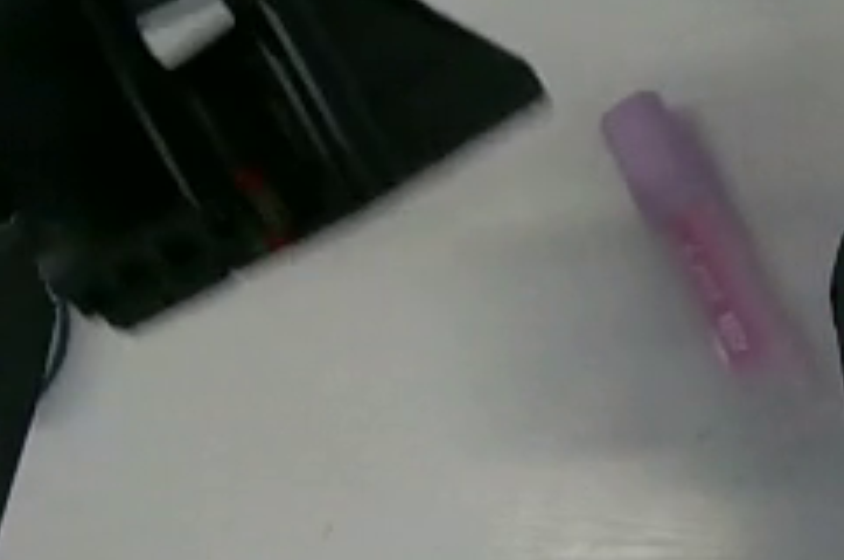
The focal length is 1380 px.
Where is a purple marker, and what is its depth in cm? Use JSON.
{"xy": [663, 166], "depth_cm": 43.7}
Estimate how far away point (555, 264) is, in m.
0.467
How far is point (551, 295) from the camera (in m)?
0.463
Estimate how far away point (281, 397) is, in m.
0.514
